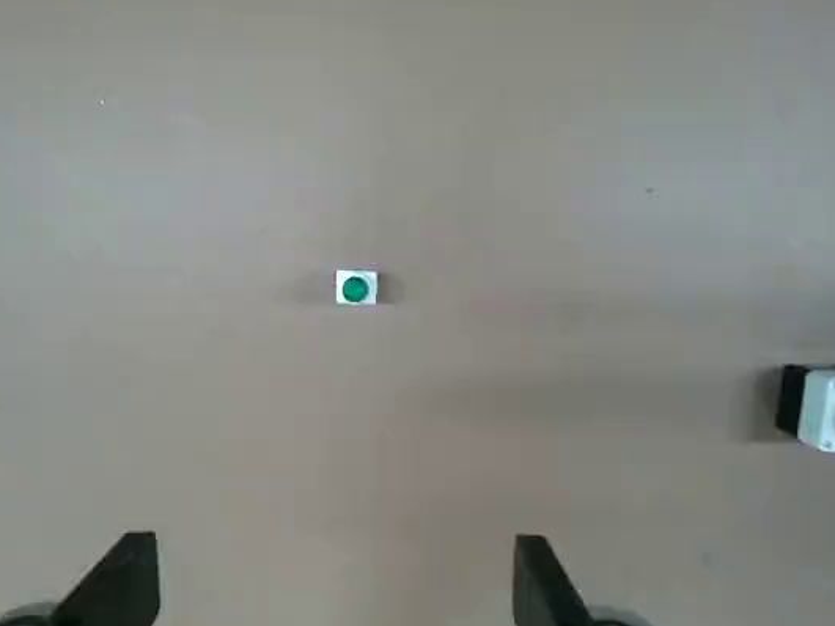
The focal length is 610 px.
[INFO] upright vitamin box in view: No.
